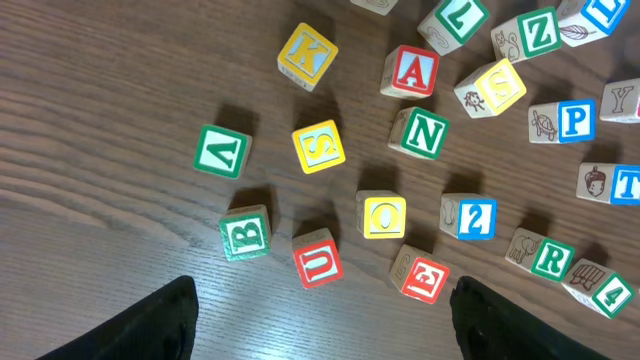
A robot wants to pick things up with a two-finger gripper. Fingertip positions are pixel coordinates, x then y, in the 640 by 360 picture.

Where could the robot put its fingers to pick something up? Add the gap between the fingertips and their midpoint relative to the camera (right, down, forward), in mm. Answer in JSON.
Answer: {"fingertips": [[213, 232], [284, 222]], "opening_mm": 53, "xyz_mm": [-55, 36, 243]}

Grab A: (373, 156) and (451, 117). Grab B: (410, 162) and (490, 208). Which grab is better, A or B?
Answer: A

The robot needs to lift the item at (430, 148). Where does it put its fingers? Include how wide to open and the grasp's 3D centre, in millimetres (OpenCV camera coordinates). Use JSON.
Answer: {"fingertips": [[367, 110], [453, 159]], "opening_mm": 79, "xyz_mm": [68, -34, 248]}

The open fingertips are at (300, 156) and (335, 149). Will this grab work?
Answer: No

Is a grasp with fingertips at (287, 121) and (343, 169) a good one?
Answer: Yes

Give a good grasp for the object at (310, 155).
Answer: [[282, 156], [349, 136]]

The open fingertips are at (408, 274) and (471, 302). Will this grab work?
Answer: No

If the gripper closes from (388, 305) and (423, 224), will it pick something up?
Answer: Yes

